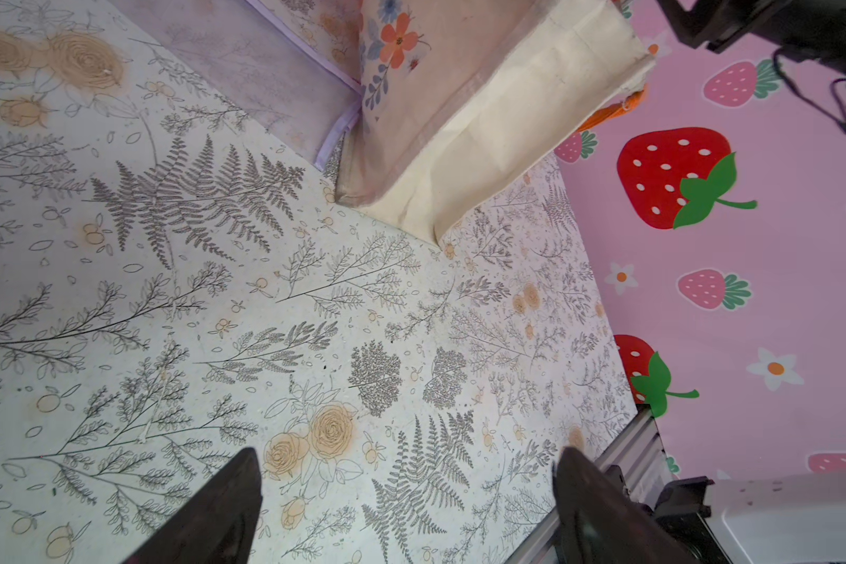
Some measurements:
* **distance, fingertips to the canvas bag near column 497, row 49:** 24.8 cm
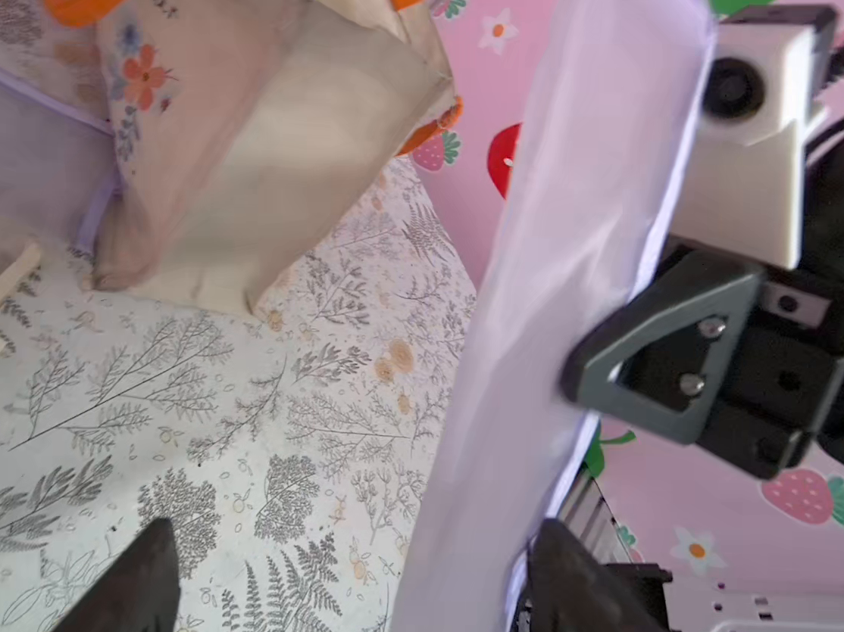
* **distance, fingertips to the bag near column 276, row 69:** 24.3 cm
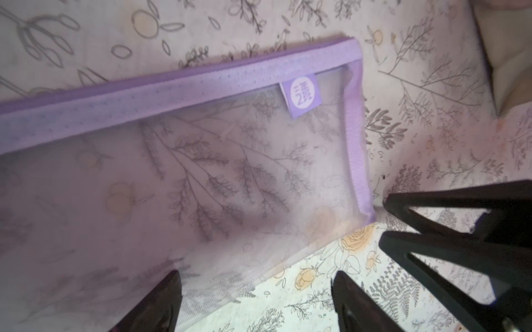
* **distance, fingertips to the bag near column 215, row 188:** 4.8 cm
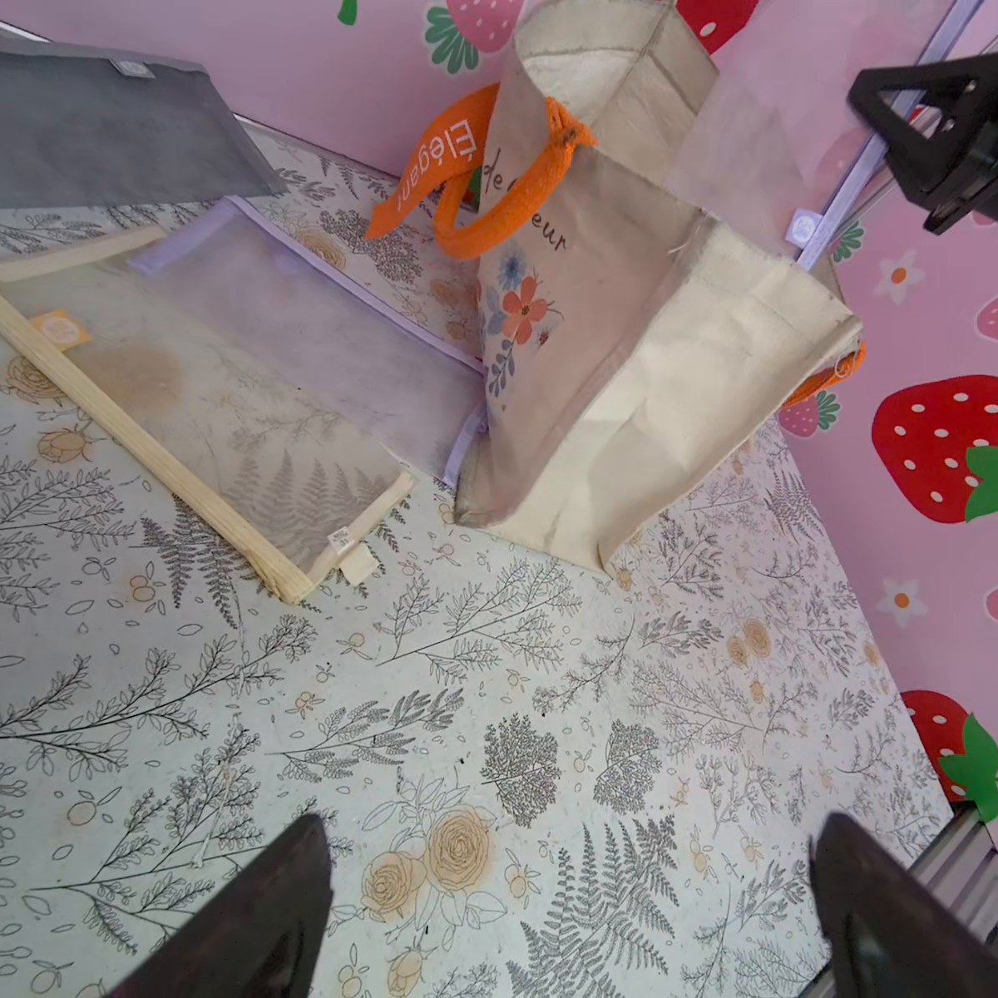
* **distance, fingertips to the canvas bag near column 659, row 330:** 26.2 cm
